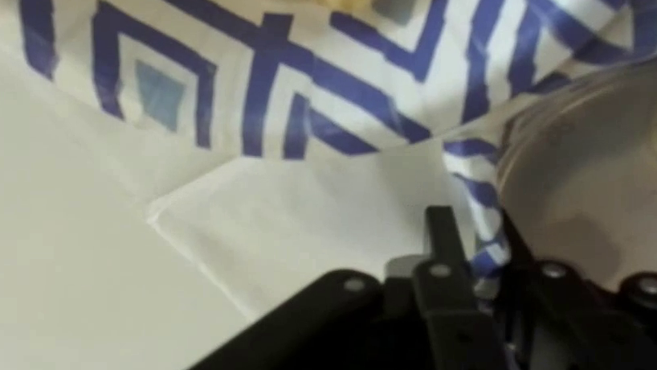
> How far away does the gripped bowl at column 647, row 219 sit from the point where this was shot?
16.7 cm, roughly.
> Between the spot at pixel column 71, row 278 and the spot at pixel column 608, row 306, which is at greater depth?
I'd go with the spot at pixel column 71, row 278.
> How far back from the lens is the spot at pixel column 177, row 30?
Roughly 13.2 cm.
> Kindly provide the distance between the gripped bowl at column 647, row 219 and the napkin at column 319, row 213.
I'd say 9.6 cm.
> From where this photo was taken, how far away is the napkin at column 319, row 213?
Maybe 17.9 cm.
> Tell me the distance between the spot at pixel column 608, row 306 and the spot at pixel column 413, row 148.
Close to 7.0 cm.
